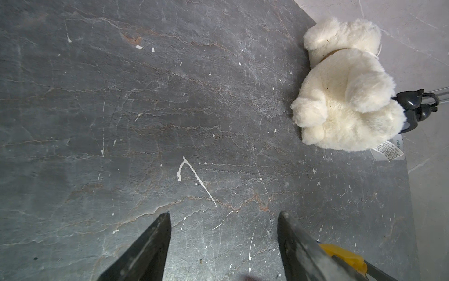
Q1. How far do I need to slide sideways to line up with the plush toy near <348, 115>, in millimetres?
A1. Right by 195 mm.

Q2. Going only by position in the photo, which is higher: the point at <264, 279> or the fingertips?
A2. The fingertips.

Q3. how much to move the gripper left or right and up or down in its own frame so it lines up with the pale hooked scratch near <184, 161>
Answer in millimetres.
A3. Left by 46 mm, down by 21 mm.

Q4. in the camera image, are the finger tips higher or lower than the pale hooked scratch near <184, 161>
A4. Lower.

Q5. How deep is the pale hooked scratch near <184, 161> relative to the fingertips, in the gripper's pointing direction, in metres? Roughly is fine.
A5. Approx. 0.09 m.

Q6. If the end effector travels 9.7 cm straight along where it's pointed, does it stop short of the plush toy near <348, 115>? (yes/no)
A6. Yes.

